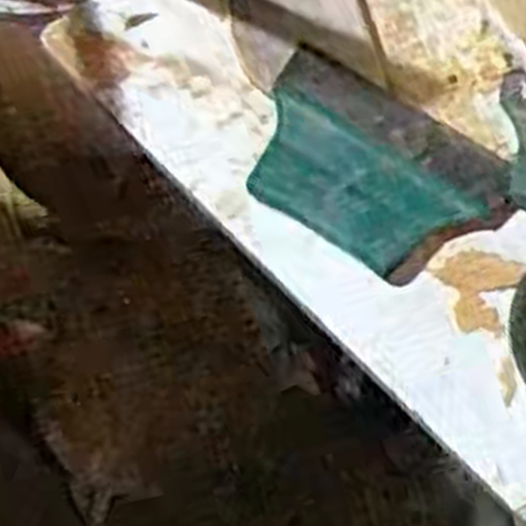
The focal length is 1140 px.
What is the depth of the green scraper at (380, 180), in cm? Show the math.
Endpoints: (272, 84), (501, 224)
Real span ~ 19.2 cm
Span in the image = sqrt((501 - 272)**2 + (224 - 84)**2) = 268 px
Distance from the camera = focal length * real span / span in the image = 1140 * 19.2 / 268 = 81.7 cm
